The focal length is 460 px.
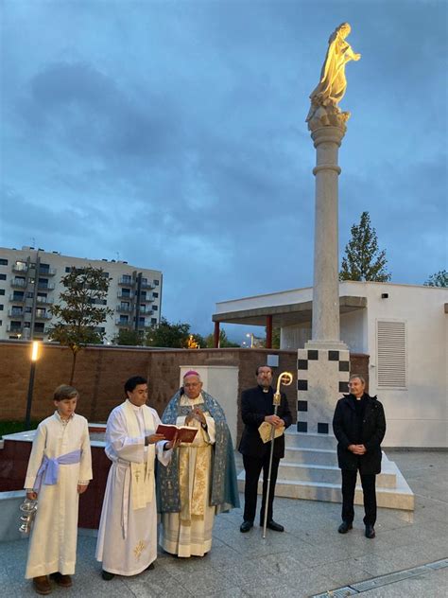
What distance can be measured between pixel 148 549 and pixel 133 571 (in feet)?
0.65

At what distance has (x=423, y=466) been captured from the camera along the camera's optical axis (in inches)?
378

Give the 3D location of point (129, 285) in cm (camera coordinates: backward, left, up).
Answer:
(-6431, 1329, 192)

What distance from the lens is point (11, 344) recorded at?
13.4m

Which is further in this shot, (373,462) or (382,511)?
(382,511)

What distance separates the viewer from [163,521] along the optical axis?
431cm

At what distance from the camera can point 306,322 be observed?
1927cm

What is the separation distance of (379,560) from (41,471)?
3.20 meters

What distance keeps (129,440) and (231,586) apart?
4.66ft

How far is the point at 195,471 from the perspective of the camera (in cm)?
431

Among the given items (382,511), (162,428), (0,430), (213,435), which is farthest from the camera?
(0,430)

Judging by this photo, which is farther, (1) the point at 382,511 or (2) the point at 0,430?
(2) the point at 0,430

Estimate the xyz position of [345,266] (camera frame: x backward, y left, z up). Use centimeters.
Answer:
(-2136, -564, 152)

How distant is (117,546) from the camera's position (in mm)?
3750

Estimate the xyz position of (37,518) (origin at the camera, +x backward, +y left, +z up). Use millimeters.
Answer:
(-3562, 1447, -1696)

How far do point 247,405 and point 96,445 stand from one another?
5.56 ft

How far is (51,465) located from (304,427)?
15.2ft

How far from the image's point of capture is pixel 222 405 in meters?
11.0

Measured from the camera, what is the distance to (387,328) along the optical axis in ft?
41.1

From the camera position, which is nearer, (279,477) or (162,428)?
(162,428)

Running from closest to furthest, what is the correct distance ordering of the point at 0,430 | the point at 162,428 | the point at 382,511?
the point at 162,428 → the point at 382,511 → the point at 0,430

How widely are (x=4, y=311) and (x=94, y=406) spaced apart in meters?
51.5

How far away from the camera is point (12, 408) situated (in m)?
13.1
